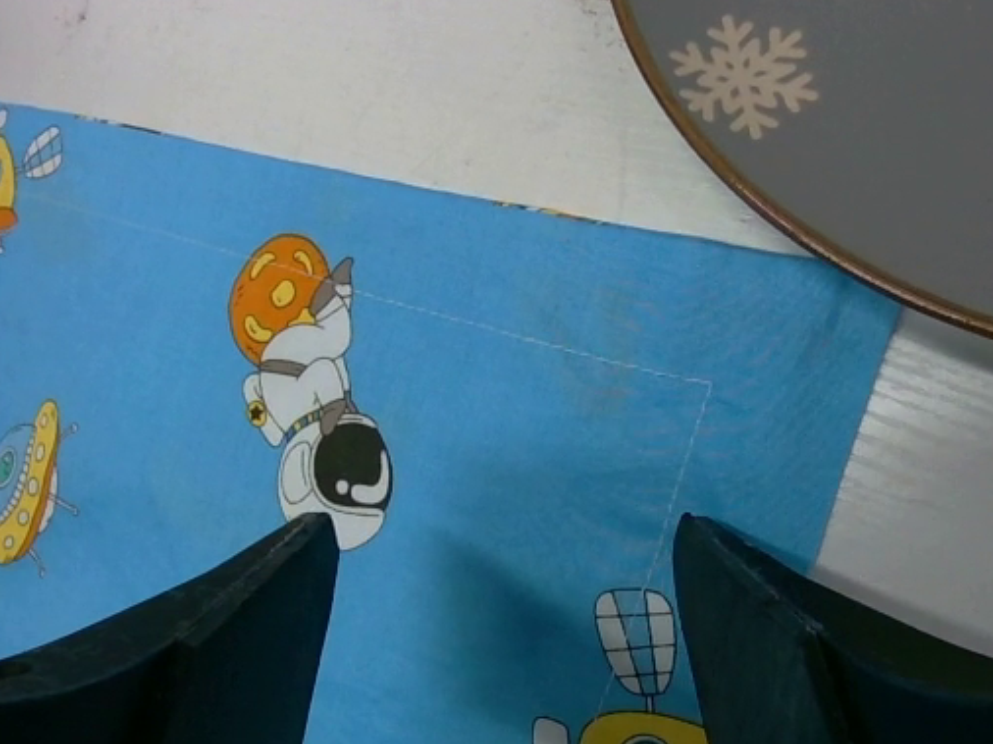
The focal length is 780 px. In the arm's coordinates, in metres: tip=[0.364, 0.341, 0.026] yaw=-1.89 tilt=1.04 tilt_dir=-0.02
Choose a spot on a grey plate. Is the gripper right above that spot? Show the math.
Grey plate: at (925, 112)
Going straight down, the gripper lands at: (538, 528)
Gap right in the picture: about 0.075 m
Gap up in the picture: about 0.068 m
Picture right, in the arm's axes = (cos(yaw), sin(yaw)) = (cos(-1.89), sin(-1.89)) = (-0.314, -0.949)
Picture up, in the arm's axes = (-sin(yaw), cos(yaw)) = (0.949, -0.314)
Move = gap right * picture right + gap up * picture up = 0.075 * (-0.314, -0.949) + 0.068 * (0.949, -0.314) = (0.041, -0.093) m
Goal = tip + move = (0.364, 0.341) + (0.041, -0.093) = (0.405, 0.248) m
Length of the move = sqrt(0.041^2 + (-0.093)^2) = 0.102 m
Lined up (within 0.02 m)? 0.102 >= 0.02, so no
